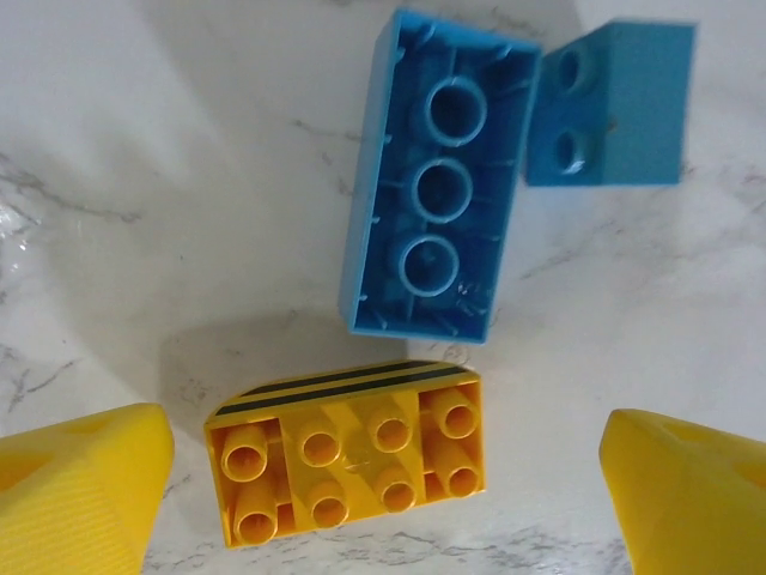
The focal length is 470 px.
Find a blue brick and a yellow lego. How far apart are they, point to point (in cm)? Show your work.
Blue brick: pixel (450, 95), depth: about 9.6 cm
Yellow lego: pixel (326, 449), depth: about 10.3 cm
Gap in the image plane: about 8.0 cm
Depth gap = 10.3 - 9.6 = 0.7 cm
Total distance = sqrt(gap in the image plane^2 + depth gap^2) = sqrt(8.0^2 + 0.7^2) = 8.0 cm
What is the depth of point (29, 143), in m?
0.098
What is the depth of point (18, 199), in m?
0.100
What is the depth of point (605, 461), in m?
0.094
